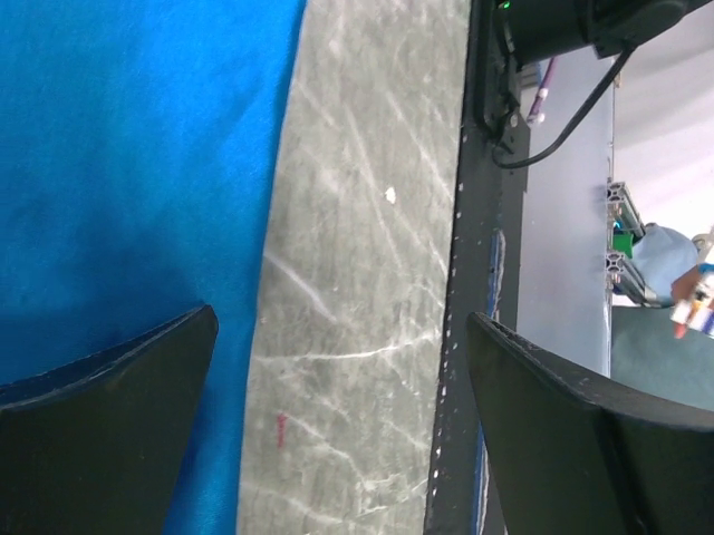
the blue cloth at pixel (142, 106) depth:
13.8 centimeters.
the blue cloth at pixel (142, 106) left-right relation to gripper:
Left.
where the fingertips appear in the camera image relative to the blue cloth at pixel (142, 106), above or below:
Below.
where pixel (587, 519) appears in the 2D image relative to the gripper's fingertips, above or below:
Below.
